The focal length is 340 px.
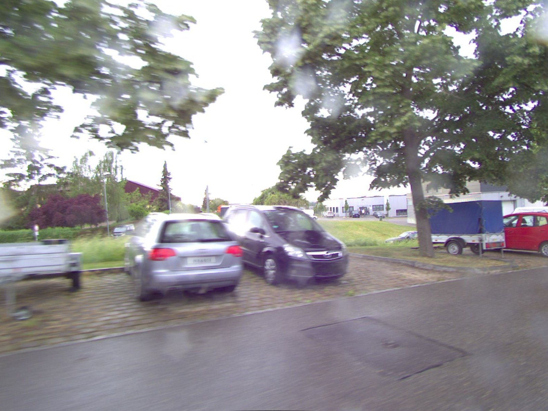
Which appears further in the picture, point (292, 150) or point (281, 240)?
point (292, 150)

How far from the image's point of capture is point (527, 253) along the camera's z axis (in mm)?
11777

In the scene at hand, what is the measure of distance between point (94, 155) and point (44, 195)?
943cm

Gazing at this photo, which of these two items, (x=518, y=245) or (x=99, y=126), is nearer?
(x=99, y=126)

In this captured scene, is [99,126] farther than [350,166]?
No

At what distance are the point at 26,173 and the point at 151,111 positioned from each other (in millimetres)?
44592

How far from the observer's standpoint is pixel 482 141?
34.9 ft

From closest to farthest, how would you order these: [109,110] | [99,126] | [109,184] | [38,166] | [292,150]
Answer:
1. [109,110]
2. [99,126]
3. [292,150]
4. [38,166]
5. [109,184]

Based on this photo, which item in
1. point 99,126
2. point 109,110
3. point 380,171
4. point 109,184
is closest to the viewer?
point 109,110

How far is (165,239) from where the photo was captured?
5.16m

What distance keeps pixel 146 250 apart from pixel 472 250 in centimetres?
1175

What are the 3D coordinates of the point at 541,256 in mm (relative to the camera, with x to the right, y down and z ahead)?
(8859, 1607, 11161)

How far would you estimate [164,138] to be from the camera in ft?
17.0

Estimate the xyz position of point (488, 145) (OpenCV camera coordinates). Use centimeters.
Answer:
(591, -158, 930)

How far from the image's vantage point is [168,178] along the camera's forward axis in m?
74.8

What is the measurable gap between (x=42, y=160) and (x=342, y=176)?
140ft

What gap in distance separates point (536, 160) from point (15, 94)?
507 inches

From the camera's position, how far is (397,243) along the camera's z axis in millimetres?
14139

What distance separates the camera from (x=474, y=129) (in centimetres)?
923

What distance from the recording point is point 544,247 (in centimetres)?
1179

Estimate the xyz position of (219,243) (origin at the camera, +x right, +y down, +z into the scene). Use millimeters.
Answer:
(-887, 595, 5500)

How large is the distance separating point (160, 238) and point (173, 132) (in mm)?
1927

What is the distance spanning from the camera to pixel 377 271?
320 inches
